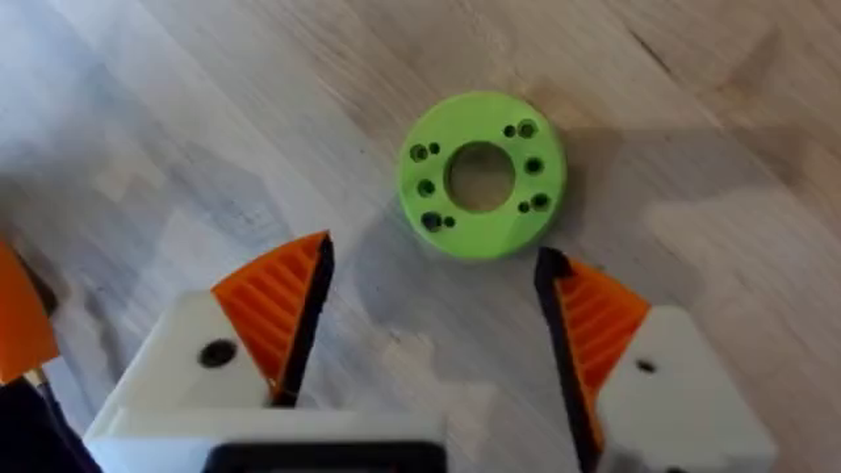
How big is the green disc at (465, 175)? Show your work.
Actual size ≈ 8.7 cm
Endpoints: (398, 175), (565, 175)
Size in pixels = 565 - 398 = 167 px
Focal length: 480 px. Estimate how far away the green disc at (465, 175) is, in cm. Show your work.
Distance from the camera = focal length × actual size / size in pixels = 480 × 8.7 / 167 = 25.0 cm
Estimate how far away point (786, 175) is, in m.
0.24
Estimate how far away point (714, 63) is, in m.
0.24
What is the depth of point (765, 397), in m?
0.26
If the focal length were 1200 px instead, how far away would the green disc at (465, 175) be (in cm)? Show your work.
Distance from the camera = focal length × actual size / size in pixels = 1200 × 8.7 / 167 = 62.5 cm
